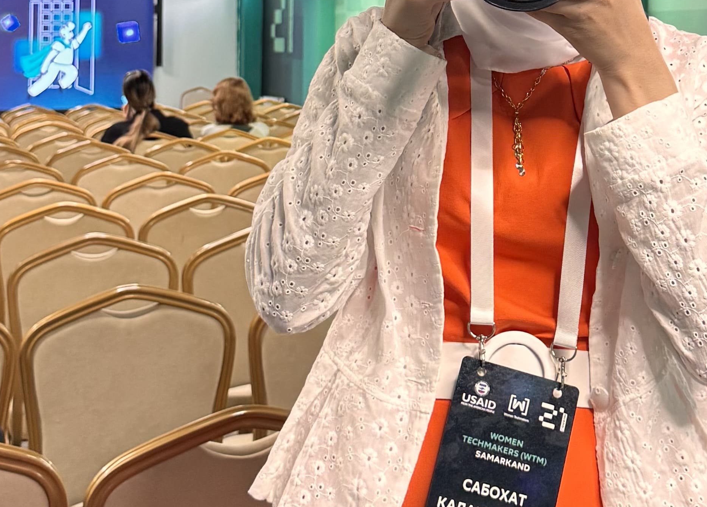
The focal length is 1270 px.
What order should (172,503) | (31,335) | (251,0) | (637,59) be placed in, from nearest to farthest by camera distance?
1. (637,59)
2. (172,503)
3. (31,335)
4. (251,0)

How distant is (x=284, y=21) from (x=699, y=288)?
20558mm

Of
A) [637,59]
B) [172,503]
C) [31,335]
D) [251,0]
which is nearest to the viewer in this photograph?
[637,59]

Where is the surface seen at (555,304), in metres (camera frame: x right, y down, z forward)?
(0.18, 0.05, 1.15)

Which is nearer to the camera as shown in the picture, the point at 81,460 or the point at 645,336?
the point at 645,336

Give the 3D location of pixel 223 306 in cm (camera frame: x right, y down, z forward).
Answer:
(-46, 18, 464)

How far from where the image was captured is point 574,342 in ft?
3.76

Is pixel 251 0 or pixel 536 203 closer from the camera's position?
pixel 536 203

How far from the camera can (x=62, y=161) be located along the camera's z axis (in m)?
8.64

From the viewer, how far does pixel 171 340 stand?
3.34 m

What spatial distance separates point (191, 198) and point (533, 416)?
4.49 meters

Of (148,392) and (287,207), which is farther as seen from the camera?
(148,392)

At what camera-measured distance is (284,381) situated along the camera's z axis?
3.75 m

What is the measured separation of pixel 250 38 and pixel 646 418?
74.5 ft

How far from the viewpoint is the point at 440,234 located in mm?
1166

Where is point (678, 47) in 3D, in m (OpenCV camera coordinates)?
(0.31, -0.19, 1.17)

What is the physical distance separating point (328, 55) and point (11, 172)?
6.29 m

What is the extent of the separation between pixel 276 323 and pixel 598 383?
0.30 metres

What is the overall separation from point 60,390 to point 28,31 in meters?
17.7

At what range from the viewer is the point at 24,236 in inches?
204

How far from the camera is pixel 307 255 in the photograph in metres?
1.14

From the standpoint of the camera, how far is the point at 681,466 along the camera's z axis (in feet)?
3.71

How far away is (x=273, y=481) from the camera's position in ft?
3.98
